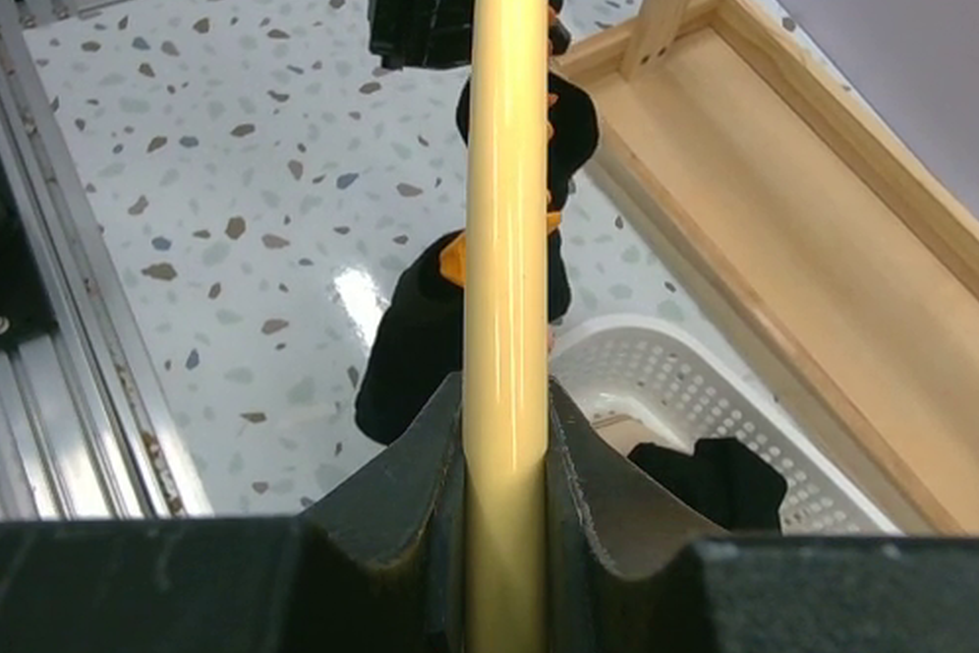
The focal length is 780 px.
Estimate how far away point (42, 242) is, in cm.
59.6
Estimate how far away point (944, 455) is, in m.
0.608
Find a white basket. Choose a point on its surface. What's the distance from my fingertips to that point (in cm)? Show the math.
Where the fingertips would meet: at (505, 390), depth ≈ 14.9 cm
White basket: at (630, 364), depth ≈ 56.4 cm
Forward = object depth − fingertip depth = 56.4 − 14.9 = 41.5 cm
Right of the fingertips ≈ 8.7 cm
Down from the fingertips ≈ 3.1 cm
Distance = √(forward² + right² + down²) = √(41.5² + 8.7² + 3.1²) = 42.5 cm
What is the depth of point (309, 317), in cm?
59.8
